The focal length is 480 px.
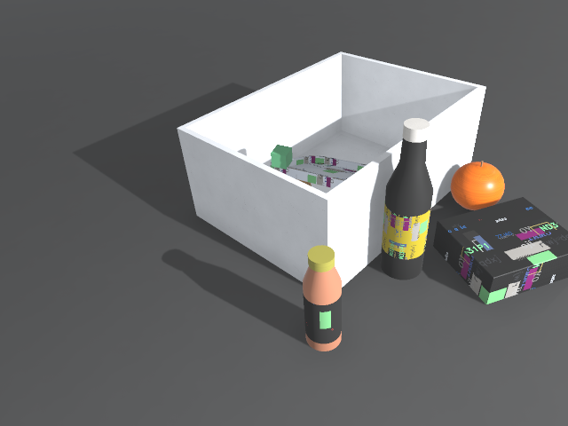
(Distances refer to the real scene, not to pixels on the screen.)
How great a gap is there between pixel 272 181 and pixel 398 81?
0.396m

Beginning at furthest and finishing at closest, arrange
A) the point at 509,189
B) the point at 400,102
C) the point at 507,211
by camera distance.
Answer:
the point at 400,102 > the point at 509,189 > the point at 507,211

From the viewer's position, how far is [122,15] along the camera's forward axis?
1.946 m

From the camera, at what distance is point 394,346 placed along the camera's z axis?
59.5cm

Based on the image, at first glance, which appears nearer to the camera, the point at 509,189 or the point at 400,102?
the point at 509,189

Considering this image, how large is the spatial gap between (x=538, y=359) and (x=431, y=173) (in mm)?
309

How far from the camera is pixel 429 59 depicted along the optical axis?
4.410 feet

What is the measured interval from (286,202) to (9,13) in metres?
2.095

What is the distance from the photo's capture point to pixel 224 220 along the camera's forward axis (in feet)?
2.531

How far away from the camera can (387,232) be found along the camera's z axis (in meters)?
0.650

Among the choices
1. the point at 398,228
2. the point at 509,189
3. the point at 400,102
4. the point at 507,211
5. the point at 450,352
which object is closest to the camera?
the point at 450,352

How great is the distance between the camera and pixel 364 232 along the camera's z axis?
66.3 cm

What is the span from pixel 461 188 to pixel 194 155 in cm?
42.4

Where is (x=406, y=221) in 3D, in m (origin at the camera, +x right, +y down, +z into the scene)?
(0.158, 0.011, 0.619)

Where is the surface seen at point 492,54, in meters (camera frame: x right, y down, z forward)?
(0.582, -0.443, 1.338)

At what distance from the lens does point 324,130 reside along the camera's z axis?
0.998m

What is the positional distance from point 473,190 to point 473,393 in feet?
1.085

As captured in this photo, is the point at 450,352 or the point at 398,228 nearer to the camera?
the point at 450,352

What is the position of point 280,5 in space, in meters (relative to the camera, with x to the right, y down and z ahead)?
(-0.016, -0.822, 1.900)

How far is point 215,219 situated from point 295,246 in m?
0.190

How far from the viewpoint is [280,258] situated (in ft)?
2.315

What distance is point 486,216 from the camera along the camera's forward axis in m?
0.704

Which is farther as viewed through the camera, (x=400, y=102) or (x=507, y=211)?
(x=400, y=102)
